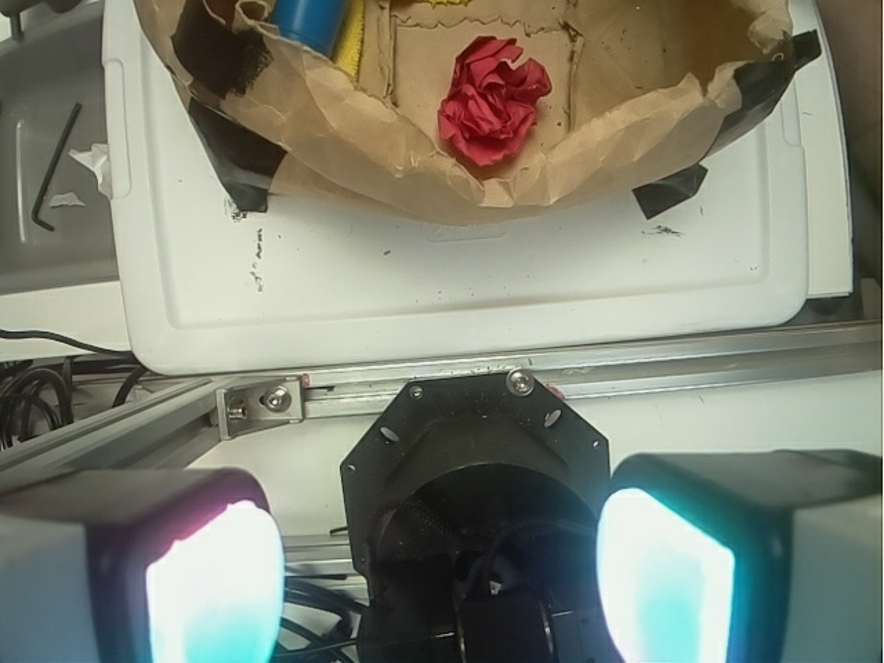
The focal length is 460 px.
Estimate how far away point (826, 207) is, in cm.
26.5
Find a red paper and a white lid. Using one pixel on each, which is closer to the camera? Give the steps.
Red paper: at (493, 101), depth ~ 23.7 cm
White lid: at (456, 283), depth ~ 26.6 cm
Depths: 23.7 < 26.6
Closer to the camera: red paper
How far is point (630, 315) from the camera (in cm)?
26.7
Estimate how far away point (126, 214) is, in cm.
26.0
